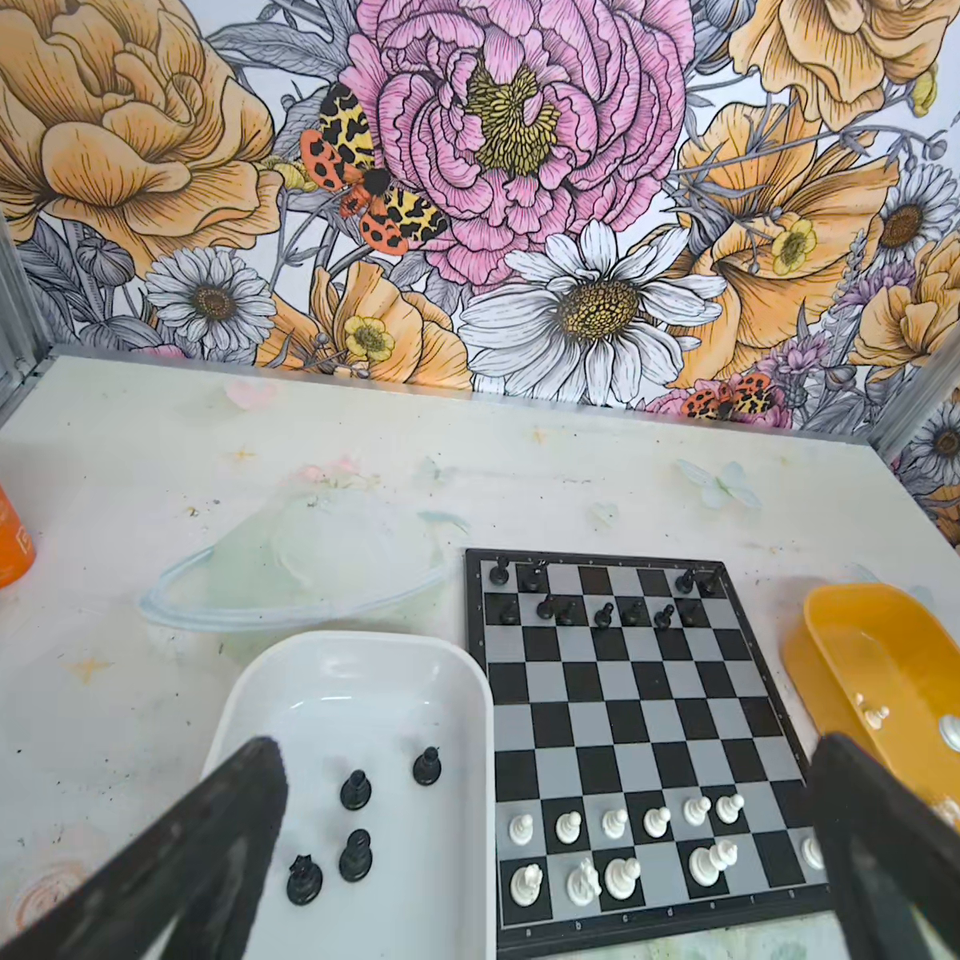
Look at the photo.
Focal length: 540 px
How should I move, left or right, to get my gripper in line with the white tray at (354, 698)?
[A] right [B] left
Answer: B
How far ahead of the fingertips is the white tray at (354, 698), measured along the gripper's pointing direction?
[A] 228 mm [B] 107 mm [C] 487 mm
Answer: A
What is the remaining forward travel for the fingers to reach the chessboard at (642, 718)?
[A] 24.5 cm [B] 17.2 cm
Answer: A
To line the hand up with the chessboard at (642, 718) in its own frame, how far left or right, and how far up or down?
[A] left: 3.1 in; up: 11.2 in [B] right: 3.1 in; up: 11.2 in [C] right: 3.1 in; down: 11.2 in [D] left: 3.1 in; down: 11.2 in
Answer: C
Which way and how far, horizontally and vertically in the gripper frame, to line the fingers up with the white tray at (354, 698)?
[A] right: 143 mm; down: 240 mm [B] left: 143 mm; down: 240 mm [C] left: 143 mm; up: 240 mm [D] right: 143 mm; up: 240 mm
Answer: B
